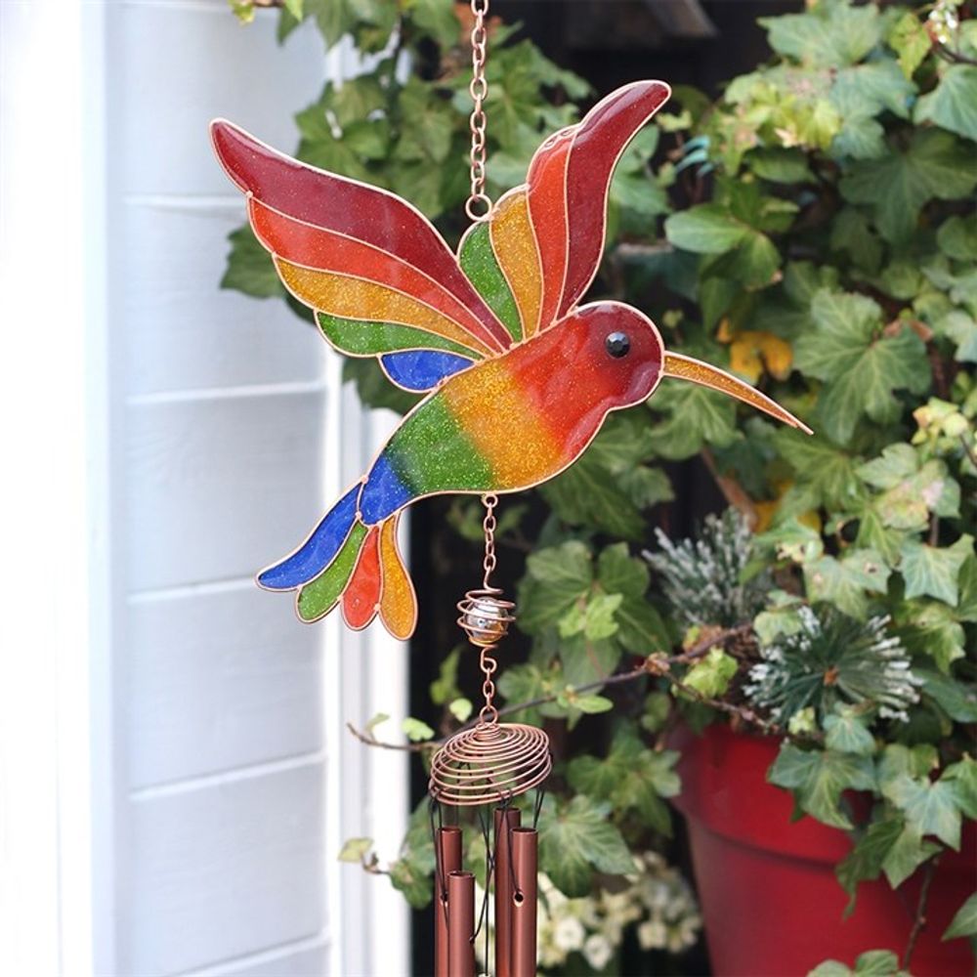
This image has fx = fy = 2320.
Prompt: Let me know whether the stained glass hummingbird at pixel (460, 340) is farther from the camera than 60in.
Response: No

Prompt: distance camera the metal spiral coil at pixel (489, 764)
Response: 70.4cm

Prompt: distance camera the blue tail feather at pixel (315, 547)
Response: 71.2cm

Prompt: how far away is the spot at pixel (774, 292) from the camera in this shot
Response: 92.4cm

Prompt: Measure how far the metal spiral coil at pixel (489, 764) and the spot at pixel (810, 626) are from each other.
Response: 17.9cm

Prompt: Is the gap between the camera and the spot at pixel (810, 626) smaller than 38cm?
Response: No

